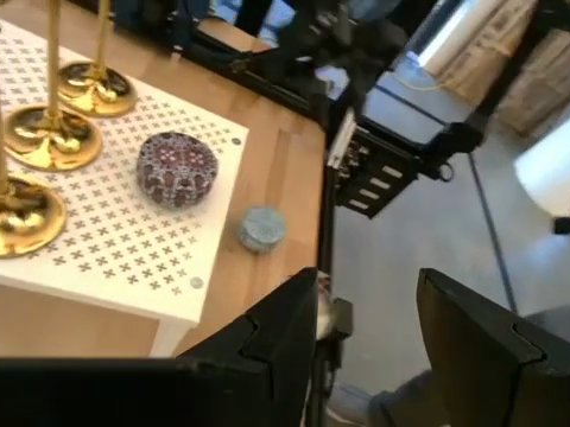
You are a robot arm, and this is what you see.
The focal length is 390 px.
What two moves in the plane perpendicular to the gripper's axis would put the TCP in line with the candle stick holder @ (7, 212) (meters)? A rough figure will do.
0.22 to the left and 0.03 down
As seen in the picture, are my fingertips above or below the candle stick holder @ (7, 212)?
below
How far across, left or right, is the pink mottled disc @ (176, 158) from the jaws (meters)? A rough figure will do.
0.14 to the left
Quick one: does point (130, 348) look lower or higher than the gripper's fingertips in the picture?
lower
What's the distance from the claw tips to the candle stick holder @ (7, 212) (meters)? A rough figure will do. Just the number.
0.26
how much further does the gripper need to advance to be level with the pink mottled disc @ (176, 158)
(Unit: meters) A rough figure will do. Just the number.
0.21
